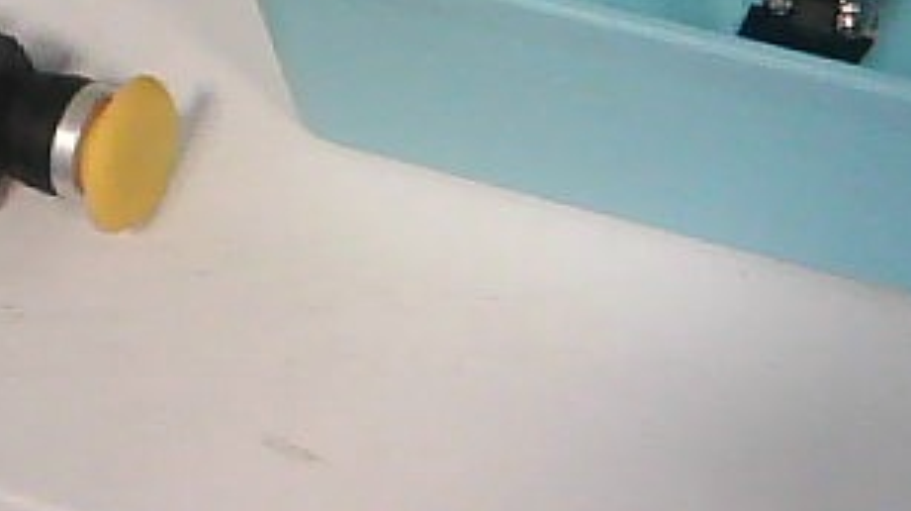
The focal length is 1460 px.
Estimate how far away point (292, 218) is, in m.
0.38
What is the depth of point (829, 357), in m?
0.36
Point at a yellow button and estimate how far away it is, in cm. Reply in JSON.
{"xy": [129, 153], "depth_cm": 35.6}
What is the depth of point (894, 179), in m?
0.30
